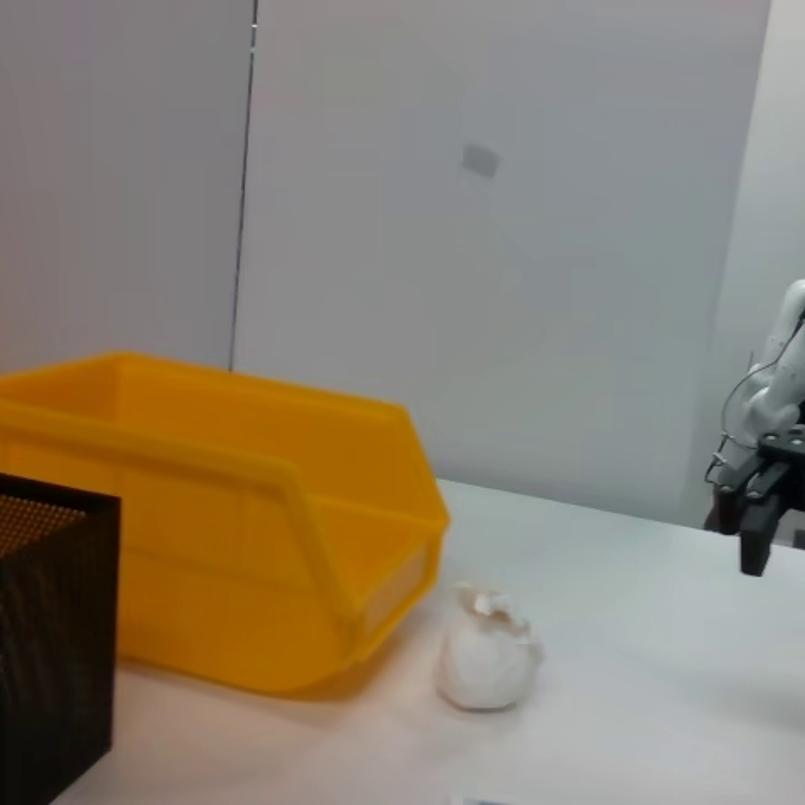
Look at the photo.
<question>closer to camera: the pen holder or the trash can?</question>
<answer>the pen holder</answer>
<question>For the log: distance between the paper ball at [487, 651] and the pen holder at [29, 638]?</question>
<answer>21.6 cm</answer>
<question>Would you say the paper ball is wider than 3 cm? Write 1 for yes and 0 for no.</question>
<answer>1</answer>
